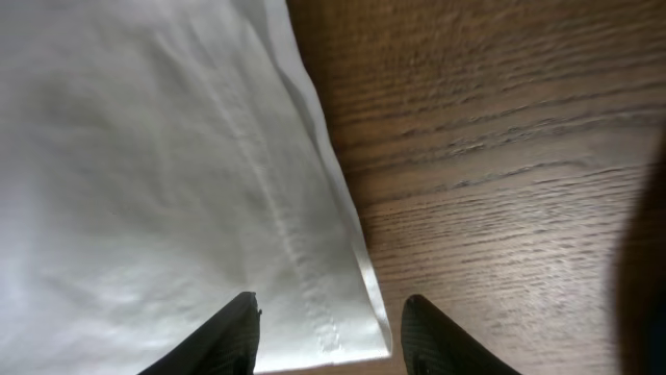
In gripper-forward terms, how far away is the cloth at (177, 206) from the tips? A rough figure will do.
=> Looks like 3 centimetres.
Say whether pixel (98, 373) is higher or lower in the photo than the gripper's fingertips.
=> Pixel (98, 373) is lower in the photo.
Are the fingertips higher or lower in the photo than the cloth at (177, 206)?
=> The fingertips are lower in the photo.
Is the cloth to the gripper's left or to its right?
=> Left, I think.
